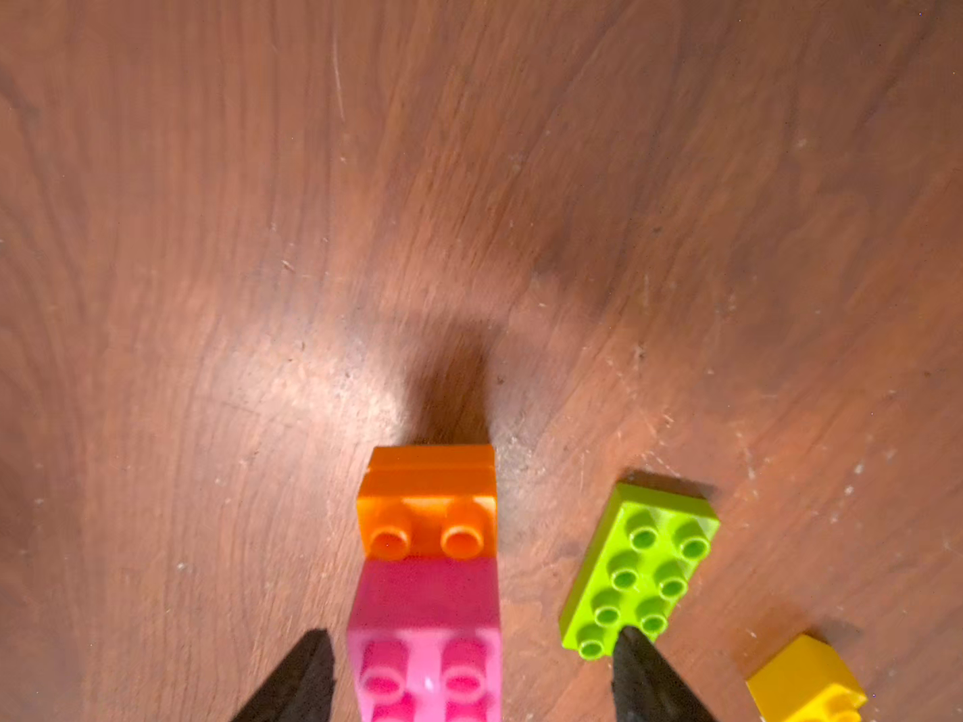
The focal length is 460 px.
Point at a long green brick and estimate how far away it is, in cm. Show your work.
Pixel: (642, 568)
Endpoints: (601, 657), (673, 493)
Size in the image = √((673 - 601)² + (657 - 493)²) = 179 px
Real size ≈ 6.1 cm
Depth = focal length · real size / size in the image = 460 · 6.1 / 179 = 15.7 cm
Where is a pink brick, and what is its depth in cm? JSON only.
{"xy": [424, 653], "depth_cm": 9.3}
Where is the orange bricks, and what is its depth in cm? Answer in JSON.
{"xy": [426, 502], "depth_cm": 10.2}
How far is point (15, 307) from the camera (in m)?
0.13
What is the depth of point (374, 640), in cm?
9.3
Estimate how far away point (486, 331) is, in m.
0.12
